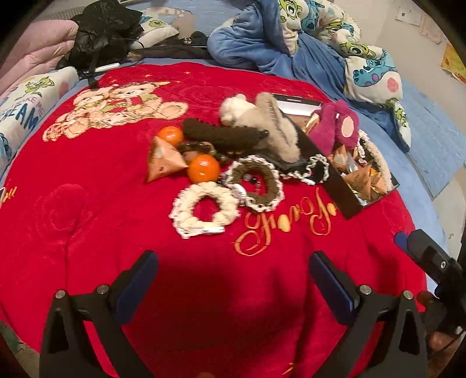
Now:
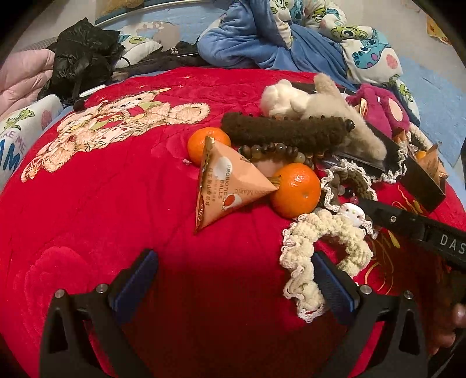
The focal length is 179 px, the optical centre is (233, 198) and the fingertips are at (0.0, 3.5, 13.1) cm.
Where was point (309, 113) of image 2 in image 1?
[237, 123]
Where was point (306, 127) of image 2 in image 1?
[229, 133]
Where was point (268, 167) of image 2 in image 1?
[192, 155]
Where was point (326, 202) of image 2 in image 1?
[225, 181]
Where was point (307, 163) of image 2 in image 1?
[217, 155]
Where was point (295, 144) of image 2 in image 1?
[216, 143]
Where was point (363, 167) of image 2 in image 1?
[274, 164]
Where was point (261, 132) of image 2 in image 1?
[201, 133]
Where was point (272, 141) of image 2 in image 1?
[205, 139]
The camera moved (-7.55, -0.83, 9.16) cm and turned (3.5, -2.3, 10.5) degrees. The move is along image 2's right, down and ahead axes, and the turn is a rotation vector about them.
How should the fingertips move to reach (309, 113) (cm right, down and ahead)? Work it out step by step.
Match in image 1: (237, 123)
Lens distortion: too large to triangulate
Depth by eye ≈ 14.4 cm
Right of the camera ≈ 7.2 cm
Down from the camera ≈ -8.1 cm
From the fingertips = (right, down, depth) − fingertips = (7.2, -8.1, 14.4) − (0.0, 3.5, 13.1) = (7.2, -11.6, 1.3) cm
Between the fingers? no
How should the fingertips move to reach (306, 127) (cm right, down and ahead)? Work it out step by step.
Match in image 1: (229, 133)
Lens distortion: too large to triangulate
Depth by eye ≈ 13.7 cm
Right of the camera ≈ 6.3 cm
Down from the camera ≈ -6.2 cm
From the fingertips = (right, down, depth) − fingertips = (6.3, -6.2, 13.7) − (0.0, 3.5, 13.1) = (6.3, -9.7, 0.6) cm
Between the fingers? no
